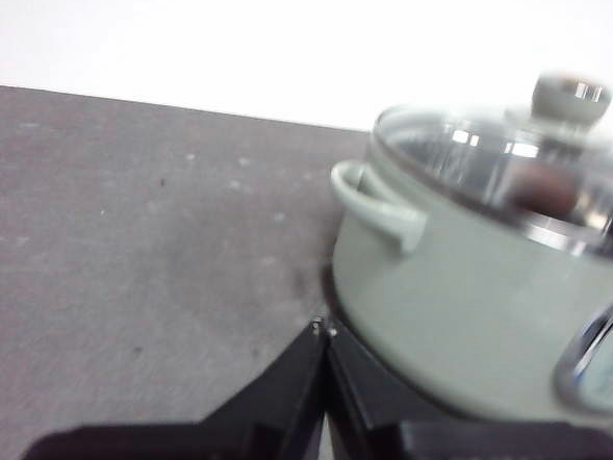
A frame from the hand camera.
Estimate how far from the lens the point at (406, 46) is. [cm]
The camera is 77.1 centimeters from the point at (406, 46).

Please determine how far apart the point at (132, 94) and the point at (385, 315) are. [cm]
Just about 61.7 centimeters.

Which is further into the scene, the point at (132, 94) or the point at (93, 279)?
I'd go with the point at (132, 94).

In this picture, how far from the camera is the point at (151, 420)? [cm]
It's roughly 26.0 centimeters from the lens.

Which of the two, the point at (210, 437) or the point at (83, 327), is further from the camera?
The point at (83, 327) is farther.

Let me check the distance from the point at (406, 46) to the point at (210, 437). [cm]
It's about 80.5 centimeters.

